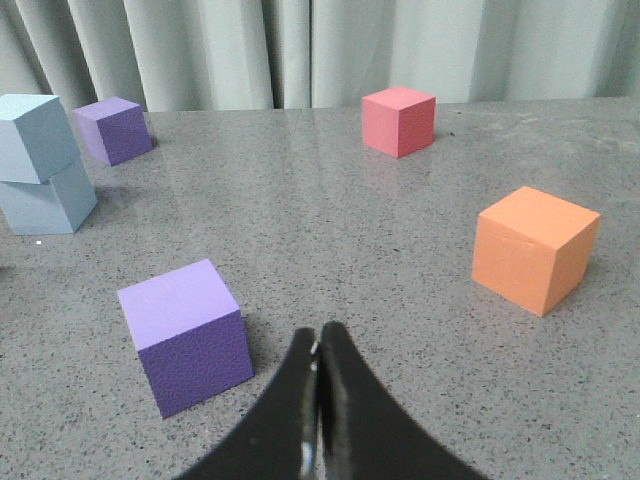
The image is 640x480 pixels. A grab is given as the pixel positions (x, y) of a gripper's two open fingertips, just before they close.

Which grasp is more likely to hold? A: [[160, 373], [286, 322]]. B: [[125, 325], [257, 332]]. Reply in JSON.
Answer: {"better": "B", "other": "finger_hits_object"}

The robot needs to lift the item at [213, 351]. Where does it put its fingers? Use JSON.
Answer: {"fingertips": [[120, 362], [247, 310]]}

